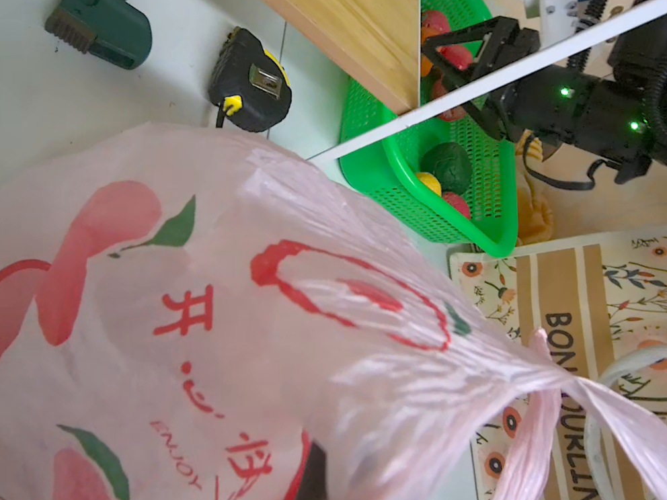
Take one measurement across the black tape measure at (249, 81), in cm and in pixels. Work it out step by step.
Real span ≈ 6.9 cm
Edge pixels: (213, 72), (291, 93)
Span in pixels = √((291 − 213)² + (93 − 72)²) = 81 px
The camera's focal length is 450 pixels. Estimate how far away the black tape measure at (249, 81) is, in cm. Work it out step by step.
Distance = focal length × real span / span in pixels = 450 × 6.9 / 81 = 38.3 cm
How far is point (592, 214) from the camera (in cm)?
81.3
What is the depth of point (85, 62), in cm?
31.2
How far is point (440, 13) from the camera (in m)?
0.641
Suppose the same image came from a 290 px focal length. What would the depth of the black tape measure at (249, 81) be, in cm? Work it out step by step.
Distance = focal length × real span / span in pixels = 290 × 6.9 / 81 = 24.7 cm
